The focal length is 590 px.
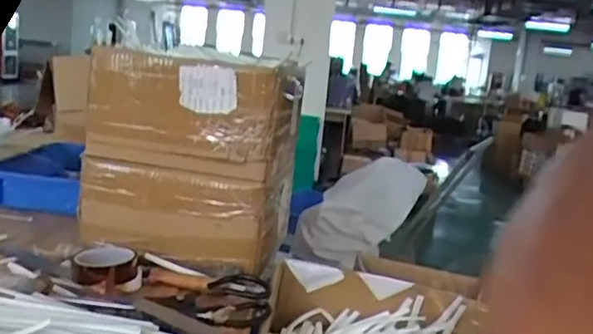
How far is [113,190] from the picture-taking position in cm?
104.6

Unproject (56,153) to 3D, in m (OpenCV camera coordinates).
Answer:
(-0.691, -0.039, 1.709)

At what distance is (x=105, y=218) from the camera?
41.64 inches

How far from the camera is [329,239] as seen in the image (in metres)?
2.71

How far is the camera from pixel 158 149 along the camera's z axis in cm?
105.7

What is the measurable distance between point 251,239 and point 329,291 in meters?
0.16

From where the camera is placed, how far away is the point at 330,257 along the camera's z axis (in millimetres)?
2764

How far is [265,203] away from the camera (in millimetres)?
1028

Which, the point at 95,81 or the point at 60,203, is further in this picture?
the point at 60,203

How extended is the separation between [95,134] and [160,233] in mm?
216

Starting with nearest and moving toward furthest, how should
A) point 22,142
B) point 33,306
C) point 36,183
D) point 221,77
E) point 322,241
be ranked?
point 33,306 < point 221,77 < point 36,183 < point 22,142 < point 322,241

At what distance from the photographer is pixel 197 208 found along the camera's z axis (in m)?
1.03

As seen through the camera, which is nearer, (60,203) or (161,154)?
(161,154)

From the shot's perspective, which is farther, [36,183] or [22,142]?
[22,142]

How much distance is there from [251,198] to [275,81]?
0.20m

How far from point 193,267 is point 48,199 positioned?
541 mm

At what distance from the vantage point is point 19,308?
724mm

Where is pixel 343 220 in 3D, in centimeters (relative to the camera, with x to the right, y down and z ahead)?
(21.4, 24.4, 270.1)

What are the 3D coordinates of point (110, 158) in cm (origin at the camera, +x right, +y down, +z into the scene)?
(-33.8, -1.6, 107.6)

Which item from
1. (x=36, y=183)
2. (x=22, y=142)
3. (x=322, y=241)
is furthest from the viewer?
(x=322, y=241)

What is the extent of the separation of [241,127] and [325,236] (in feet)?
5.70

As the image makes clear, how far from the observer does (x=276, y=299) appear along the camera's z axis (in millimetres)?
1069

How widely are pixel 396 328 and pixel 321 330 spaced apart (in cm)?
12.9
